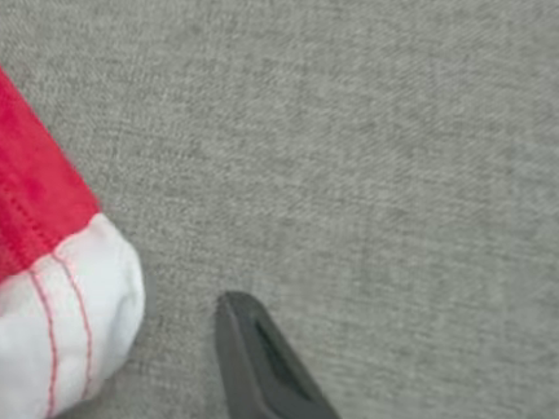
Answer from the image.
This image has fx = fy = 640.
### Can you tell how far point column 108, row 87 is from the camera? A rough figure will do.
13 cm or so.

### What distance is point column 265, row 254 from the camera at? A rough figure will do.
Depth: 12 cm.

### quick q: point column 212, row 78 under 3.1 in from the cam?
No.

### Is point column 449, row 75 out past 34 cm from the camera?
No.

